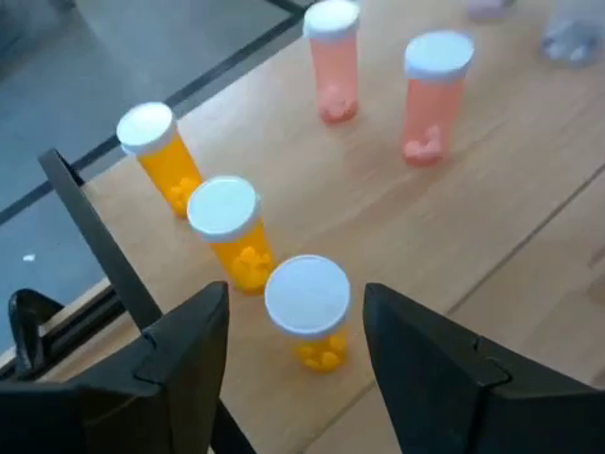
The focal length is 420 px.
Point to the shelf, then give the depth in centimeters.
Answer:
(519, 150), 22.0 centimeters

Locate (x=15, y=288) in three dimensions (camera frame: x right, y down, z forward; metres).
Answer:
(-1.033, 0.222, 1.398)

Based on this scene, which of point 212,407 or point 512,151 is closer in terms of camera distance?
point 212,407

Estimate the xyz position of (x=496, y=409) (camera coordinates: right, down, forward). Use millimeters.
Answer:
(27, 26, 60)

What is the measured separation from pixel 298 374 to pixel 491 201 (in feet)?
0.403

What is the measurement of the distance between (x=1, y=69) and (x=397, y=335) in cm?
283.0

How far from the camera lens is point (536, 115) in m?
0.229

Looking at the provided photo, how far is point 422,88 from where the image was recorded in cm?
19.1

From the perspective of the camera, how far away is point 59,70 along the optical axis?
2074 millimetres

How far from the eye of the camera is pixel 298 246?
0.682 feet

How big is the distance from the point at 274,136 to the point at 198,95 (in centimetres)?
169.4

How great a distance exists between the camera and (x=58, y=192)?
201mm

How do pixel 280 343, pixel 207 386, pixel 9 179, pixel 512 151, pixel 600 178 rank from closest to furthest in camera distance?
1. pixel 207 386
2. pixel 280 343
3. pixel 512 151
4. pixel 600 178
5. pixel 9 179

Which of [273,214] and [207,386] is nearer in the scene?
[207,386]

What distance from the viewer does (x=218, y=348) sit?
3.40 inches

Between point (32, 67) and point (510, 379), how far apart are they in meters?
2.711

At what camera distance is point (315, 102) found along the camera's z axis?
259 millimetres

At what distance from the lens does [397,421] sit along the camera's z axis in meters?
0.090
